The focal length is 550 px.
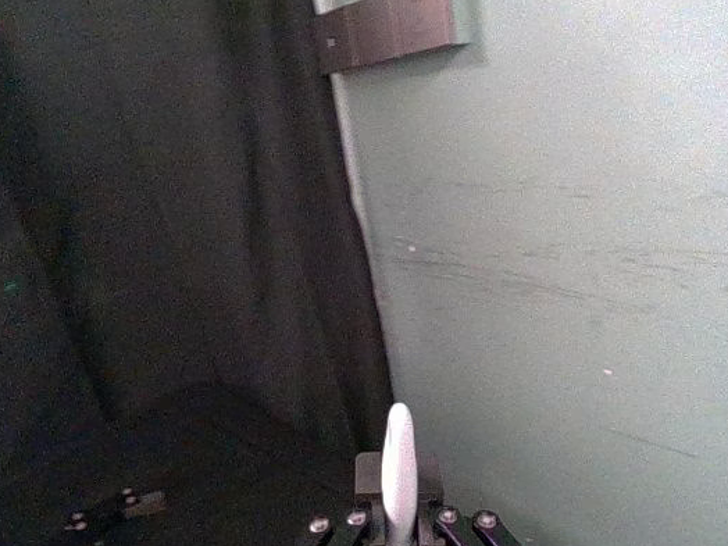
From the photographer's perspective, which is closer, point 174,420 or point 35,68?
point 35,68

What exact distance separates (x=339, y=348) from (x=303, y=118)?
414 mm

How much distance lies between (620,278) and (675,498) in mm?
308

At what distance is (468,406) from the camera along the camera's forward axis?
94.2 cm

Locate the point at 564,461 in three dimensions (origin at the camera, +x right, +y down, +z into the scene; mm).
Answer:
(305, 287, 834)

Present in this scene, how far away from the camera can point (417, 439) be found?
3.522 ft

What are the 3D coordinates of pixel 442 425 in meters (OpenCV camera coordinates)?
(0.144, 0.281, 1.010)

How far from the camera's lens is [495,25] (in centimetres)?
68.1

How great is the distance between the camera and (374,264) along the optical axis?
99.1 centimetres

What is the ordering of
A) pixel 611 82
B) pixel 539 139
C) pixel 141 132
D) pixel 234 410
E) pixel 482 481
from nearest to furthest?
pixel 611 82
pixel 539 139
pixel 141 132
pixel 234 410
pixel 482 481

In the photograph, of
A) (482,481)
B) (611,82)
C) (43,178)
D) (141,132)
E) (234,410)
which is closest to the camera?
(611,82)

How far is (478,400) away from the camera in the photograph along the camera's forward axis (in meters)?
0.92

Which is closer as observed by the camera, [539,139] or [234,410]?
[539,139]

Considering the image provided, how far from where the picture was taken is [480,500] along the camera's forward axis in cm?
100.3

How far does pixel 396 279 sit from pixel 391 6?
1.451 ft

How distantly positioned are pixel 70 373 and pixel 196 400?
19.8 centimetres

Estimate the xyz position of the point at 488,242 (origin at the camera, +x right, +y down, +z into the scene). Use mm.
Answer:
(181, -45, 800)

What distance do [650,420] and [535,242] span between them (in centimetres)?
27.3

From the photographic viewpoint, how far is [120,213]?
0.82m

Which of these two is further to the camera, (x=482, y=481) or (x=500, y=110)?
(x=482, y=481)

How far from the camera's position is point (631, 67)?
58.9cm

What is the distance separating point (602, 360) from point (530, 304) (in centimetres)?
12.0

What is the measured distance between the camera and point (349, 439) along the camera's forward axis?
1064 mm
